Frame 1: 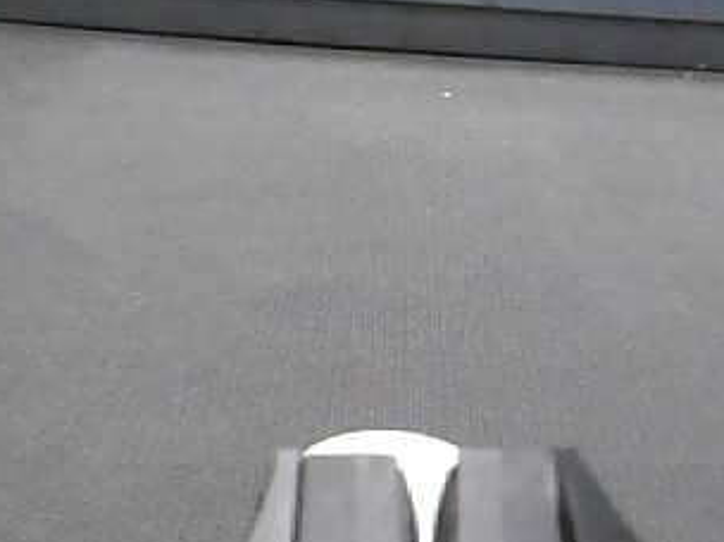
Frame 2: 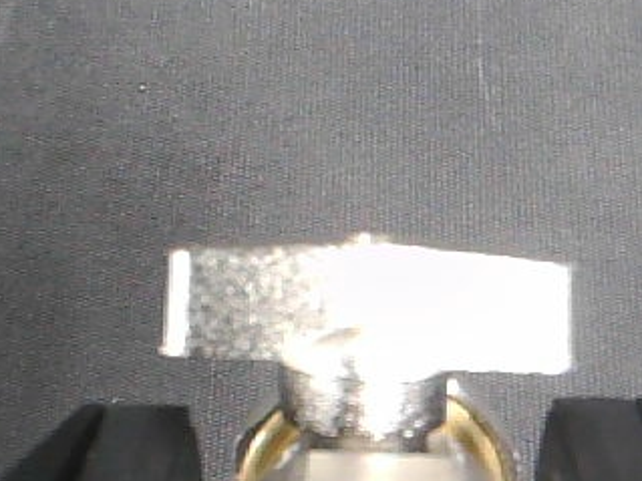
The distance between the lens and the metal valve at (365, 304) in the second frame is 9.3 cm.
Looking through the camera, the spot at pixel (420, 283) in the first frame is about 53.4 cm away.
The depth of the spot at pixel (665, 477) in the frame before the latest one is 39.9 cm.
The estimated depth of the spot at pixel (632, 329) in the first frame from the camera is 49.7 cm.
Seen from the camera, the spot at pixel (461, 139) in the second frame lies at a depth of 36.8 cm.
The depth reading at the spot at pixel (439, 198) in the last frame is 36.2 cm.
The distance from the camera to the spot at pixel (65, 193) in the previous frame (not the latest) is 61.7 cm.
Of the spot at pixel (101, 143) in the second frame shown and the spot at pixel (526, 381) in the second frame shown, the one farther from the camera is the spot at pixel (101, 143) in the second frame shown.
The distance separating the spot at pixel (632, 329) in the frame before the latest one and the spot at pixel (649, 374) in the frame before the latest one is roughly 3.8 cm.
